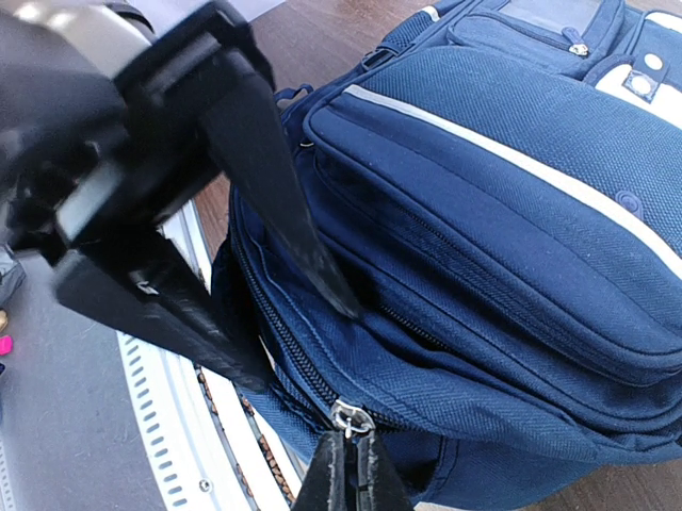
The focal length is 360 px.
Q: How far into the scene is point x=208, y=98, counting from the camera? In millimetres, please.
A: approximately 79 mm
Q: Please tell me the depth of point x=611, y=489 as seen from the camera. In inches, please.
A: approximately 5.8 in
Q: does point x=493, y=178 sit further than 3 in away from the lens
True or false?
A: true
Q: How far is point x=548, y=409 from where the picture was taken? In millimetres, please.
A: approximately 87 mm
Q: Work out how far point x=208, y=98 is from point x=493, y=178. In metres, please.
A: approximately 0.111 m
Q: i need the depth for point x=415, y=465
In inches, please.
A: approximately 4.0 in
